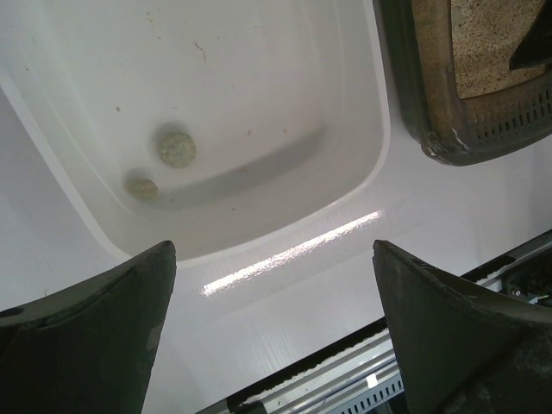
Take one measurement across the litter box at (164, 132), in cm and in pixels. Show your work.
Actual size: about 28.5 cm
Edge pixels: (28, 132), (388, 132)
Size in pixels = 388 - 28 = 360 px
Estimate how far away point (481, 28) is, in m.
0.394
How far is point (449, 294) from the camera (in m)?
0.085
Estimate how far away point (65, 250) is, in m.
0.328
